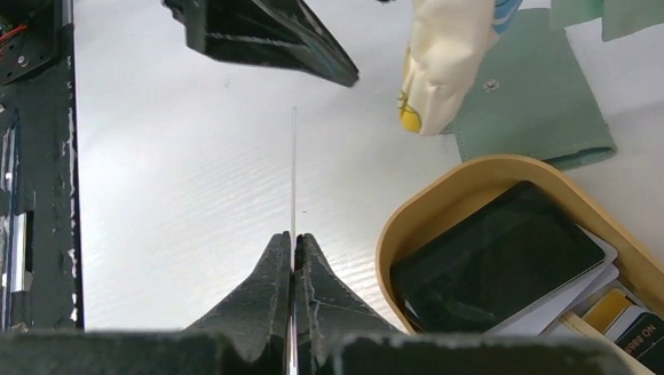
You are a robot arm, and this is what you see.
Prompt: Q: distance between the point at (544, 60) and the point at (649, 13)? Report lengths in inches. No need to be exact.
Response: approx. 3 inches

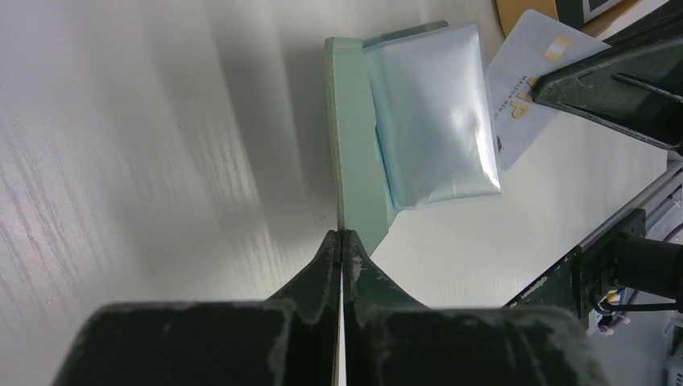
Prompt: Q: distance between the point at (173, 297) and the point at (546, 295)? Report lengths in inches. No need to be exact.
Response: approx. 14 inches

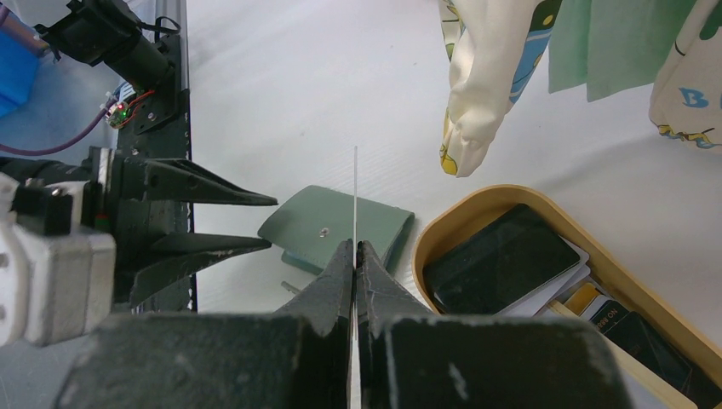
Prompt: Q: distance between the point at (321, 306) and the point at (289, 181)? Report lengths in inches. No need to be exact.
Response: approx. 12 inches

